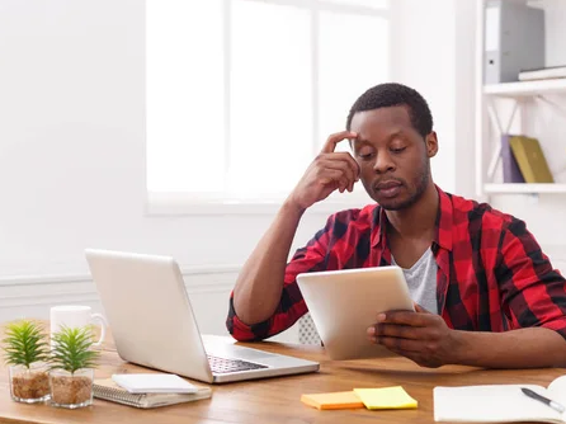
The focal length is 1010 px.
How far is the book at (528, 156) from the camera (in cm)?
380.3
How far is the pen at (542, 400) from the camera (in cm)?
142.2
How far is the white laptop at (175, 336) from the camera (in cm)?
170.5
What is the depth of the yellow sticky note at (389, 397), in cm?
147.2
